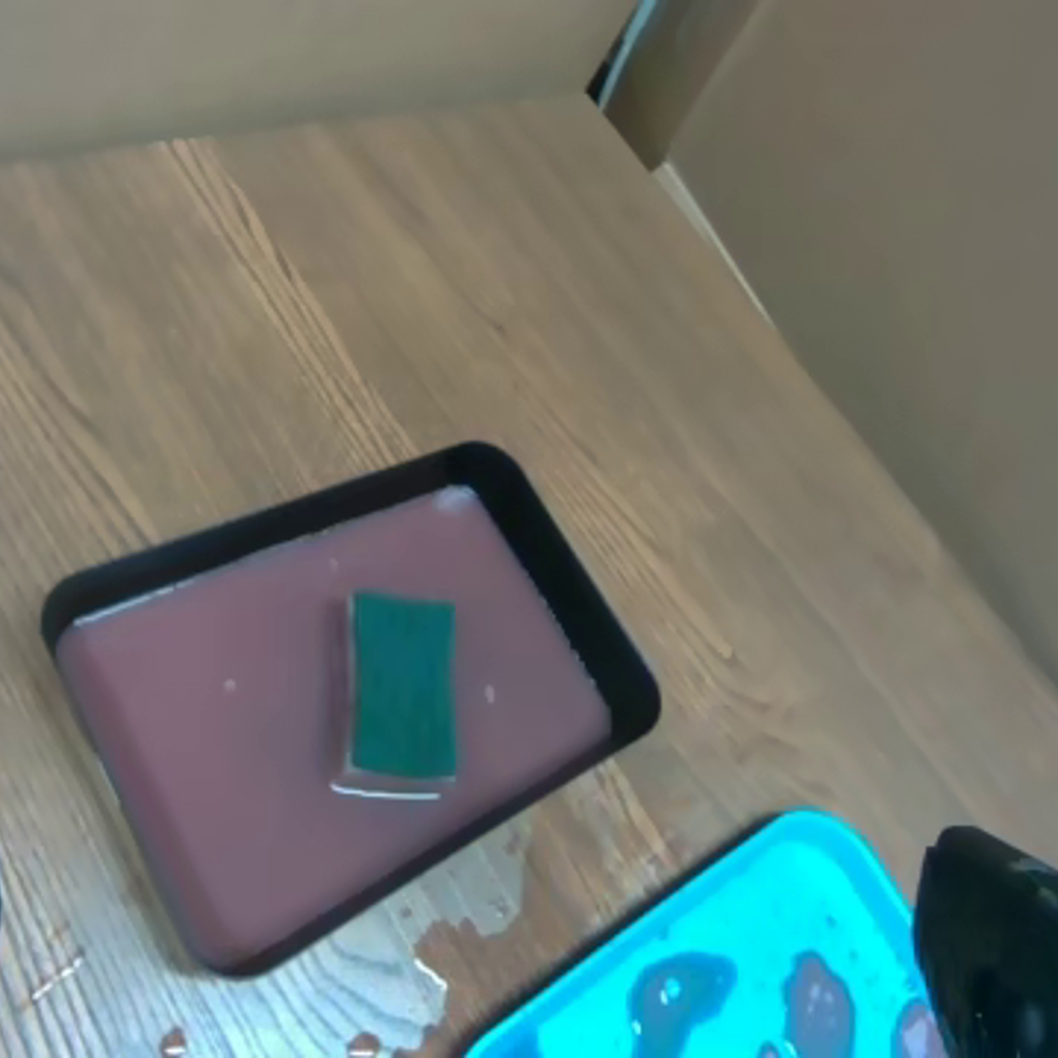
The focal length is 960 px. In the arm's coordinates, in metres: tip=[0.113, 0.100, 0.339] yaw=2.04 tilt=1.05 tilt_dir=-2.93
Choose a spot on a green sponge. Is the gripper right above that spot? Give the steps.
Green sponge: at (401, 627)
Where the gripper would land: (90, 1030)
Offset right in the image ≈ 0.111 m
Offset up in the image ≈ 0.183 m
Image right, in the arm's axes = (cos(yaw), sin(yaw)) = (cos(2.04), sin(2.04)) = (-0.452, 0.892)
Image up, in the arm's axes = (-sin(yaw), cos(yaw)) = (-0.892, -0.452)
Move = offset right · image right + offset up · image up = 0.111 · (-0.452, 0.892) + 0.183 · (-0.892, -0.452) = (-0.213, 0.016) m
Target = tip + move = (0.113, 0.100) + (-0.213, 0.016) = (-0.100, 0.116) m
Length of the move = √((-0.213)² + 0.016²) = 0.214 m
Lined up (within 0.02 m)? 0.214 ≥ 0.02, so no
